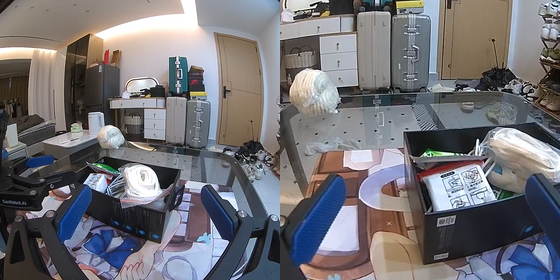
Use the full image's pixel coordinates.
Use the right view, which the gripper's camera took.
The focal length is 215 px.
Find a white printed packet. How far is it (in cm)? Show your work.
Location: (461, 190)
Opposite edges: (429, 196), (488, 181)
Apparent size = √((488 - 429)² + (196 - 181)²) = 61 px
Real size ≈ 4.9 cm
Depth = focal length × real size / apparent size = 215 × 4.9 / 61 = 17.3 cm
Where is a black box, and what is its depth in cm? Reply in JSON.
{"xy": [473, 225], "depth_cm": 14.2}
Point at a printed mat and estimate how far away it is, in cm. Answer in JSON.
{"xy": [382, 265], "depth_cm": 14.9}
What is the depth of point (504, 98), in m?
0.633
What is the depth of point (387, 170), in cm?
28.1
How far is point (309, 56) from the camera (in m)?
1.672
